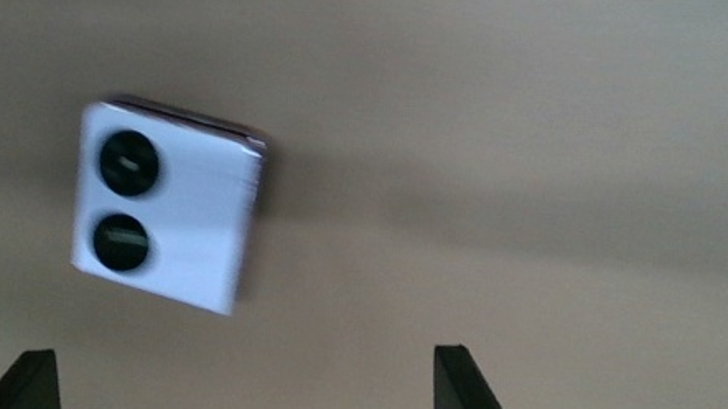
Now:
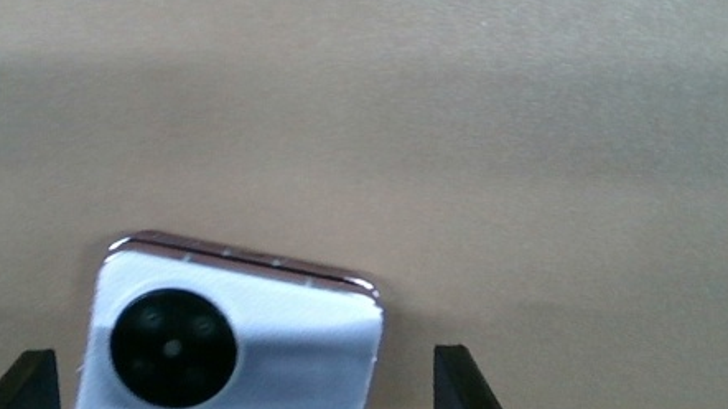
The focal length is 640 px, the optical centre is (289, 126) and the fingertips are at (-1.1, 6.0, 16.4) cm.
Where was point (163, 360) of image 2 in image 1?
[124, 171]
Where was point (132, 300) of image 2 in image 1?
[104, 135]
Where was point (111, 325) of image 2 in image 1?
[93, 149]
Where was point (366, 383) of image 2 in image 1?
[243, 197]
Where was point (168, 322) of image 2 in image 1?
[126, 149]
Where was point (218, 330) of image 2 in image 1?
[155, 156]
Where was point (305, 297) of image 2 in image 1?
[207, 140]
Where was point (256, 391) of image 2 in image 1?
[176, 193]
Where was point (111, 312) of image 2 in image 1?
[93, 142]
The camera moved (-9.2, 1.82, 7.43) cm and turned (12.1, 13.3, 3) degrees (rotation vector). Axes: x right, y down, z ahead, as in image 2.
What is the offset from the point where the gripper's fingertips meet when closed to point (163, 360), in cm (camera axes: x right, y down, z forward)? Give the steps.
In image 1: (124, 171)
Lens distortion: small
Corrected for the turn = (124, 171) rotated by (-12.1, -13.3, -3) degrees = (-53, 337)
Shift in x = -53 − 163 = -216 px
Pixels from centre = -53 − 289 = -342 px
Depth = (focal length × move right − pixels from centre × move ahead) ÷ shift = (640 × (-9.2) − (-342) × 7.43) ÷ (-216) = (-5888 − (-2541.06)) ÷ (-216) = -3346.94 ÷ (-216) = 15.5 cm
Right of the camera = (x − centre x) × depth ÷ focal length = (163 − 289) × 15.5 ÷ 640 = -3.1 cm
Down from the camera = (y − centre y) × depth ÷ focal length = (360 − 126) × 15.5 ÷ 640 = 5.7 cm
Offset = (right, down, depth) − fingertips = (-3.1, 5.7, 15.5) − (-1.1, 6.0, 16.4) = (-2.0, -0.3, -0.9) cm
Is that point where the fingertips would close? yes
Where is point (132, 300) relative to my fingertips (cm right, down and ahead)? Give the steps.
In image 1: (104, 135)
Lens distortion: small
Corrected for the turn = (104, 135) rotated by (-12.1, -13.3, -3) degrees = (-76, 297)
Shift in x = -76 − 132 = -208 px
Pixels from centre = -76 − 289 = -365 px
Depth = (focal length × move right − pixels from centre × move ahead) ÷ shift = (640 × (-9.2) − (-365) × 7.43) ÷ (-208) = (-5888 − (-2711.95)) ÷ (-208) = -3176.05 ÷ (-208) = 15.3 cm
Right of the camera = (x − centre x) × depth ÷ focal length = (132 − 289) × 15.3 ÷ 640 = -3.8 cm
Down from the camera = (y − centre y) × depth ÷ focal length = (300 − 126) × 15.3 ÷ 640 = 4.2 cm
Offset = (right, down, depth) − fingertips = (-3.8, 4.2, 15.3) − (-1.1, 6.0, 16.4) = (-2.7, -1.8, -1.1) cm
Is that point where the fingertips would close? no
